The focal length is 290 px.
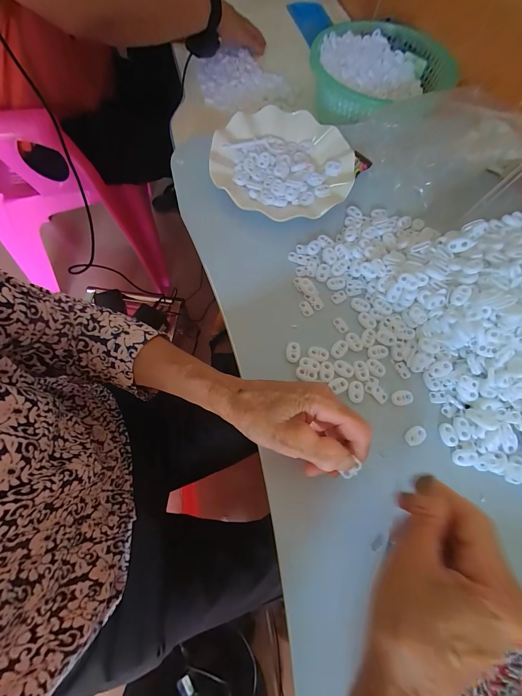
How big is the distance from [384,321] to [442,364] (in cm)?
7.4

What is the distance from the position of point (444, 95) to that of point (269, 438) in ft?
1.704

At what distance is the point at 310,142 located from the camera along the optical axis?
1.302 feet

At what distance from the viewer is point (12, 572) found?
209mm

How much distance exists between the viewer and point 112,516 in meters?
0.321

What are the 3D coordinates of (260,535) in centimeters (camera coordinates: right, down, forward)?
(0.0, 30.0, 46.1)

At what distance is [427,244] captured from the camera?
1.069 ft

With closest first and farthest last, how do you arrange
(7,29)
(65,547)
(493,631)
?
(493,631) → (65,547) → (7,29)

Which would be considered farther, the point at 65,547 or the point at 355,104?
the point at 355,104

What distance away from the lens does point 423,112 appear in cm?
40.0

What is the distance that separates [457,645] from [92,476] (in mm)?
296

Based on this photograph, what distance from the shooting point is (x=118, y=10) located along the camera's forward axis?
0.408 metres

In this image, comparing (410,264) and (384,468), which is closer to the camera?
(384,468)

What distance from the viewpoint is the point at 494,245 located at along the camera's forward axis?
29.8 centimetres

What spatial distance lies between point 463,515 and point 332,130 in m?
0.456

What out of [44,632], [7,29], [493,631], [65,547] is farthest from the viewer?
[7,29]

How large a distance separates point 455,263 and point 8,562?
1.541 ft

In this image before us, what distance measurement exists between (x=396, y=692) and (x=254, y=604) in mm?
376

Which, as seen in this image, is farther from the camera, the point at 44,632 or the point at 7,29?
the point at 7,29

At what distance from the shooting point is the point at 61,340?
27.7cm

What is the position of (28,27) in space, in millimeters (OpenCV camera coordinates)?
(-397, -546, 492)

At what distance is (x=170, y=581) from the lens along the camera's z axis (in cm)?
40.3

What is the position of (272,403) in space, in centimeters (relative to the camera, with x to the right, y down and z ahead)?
(0.9, 4.2, 22.0)
